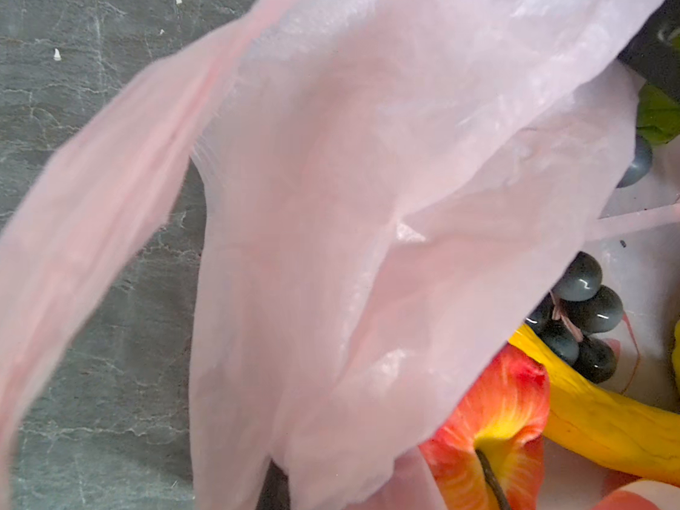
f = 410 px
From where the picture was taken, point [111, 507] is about 5 inches away.
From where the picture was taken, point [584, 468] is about 7 inches away.
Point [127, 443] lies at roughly 5 inches from the camera.
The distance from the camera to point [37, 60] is 6 inches.
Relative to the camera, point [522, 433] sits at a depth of 6 inches.
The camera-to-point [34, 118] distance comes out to 5 inches.
